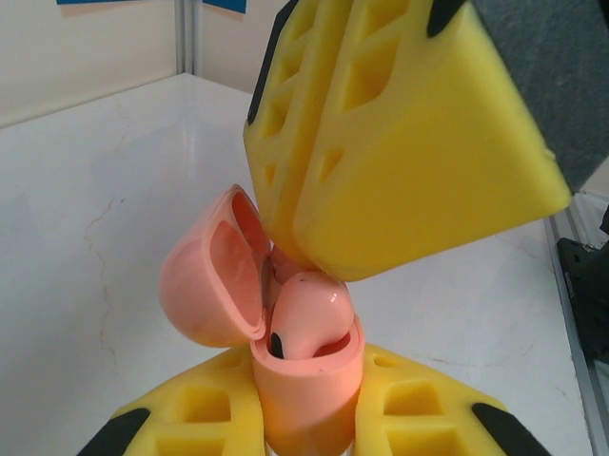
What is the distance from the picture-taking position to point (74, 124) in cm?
51.9

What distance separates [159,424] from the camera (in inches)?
2.33

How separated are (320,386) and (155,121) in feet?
1.939

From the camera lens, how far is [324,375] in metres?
0.062

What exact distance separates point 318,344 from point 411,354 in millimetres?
279

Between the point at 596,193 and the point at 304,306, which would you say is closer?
the point at 304,306

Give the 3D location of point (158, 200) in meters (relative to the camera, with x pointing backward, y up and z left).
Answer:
(-0.420, 0.028, 0.165)

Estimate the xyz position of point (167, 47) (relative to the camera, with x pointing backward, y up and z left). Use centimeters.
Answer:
(-74.9, 36.0, 27.8)

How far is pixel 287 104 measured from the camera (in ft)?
0.259

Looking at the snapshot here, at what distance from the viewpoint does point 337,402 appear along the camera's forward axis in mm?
65

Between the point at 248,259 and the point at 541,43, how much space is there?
2.51 inches

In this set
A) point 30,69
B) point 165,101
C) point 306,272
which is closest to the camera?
point 306,272

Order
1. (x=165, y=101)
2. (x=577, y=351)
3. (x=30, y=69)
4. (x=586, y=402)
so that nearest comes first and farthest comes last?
1. (x=586, y=402)
2. (x=577, y=351)
3. (x=30, y=69)
4. (x=165, y=101)

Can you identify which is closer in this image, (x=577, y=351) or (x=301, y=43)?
(x=301, y=43)

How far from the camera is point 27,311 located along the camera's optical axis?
0.285m

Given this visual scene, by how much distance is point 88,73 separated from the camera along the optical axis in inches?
23.85

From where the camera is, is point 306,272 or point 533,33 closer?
point 533,33

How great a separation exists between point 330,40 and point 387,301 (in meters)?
0.316

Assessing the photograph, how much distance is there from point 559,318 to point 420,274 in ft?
0.484

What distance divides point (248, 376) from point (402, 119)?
0.055 m

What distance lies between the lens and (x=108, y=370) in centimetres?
26.0

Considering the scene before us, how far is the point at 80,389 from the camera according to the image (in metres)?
0.248

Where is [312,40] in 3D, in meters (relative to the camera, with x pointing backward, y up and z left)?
(-0.074, 0.037, -0.001)
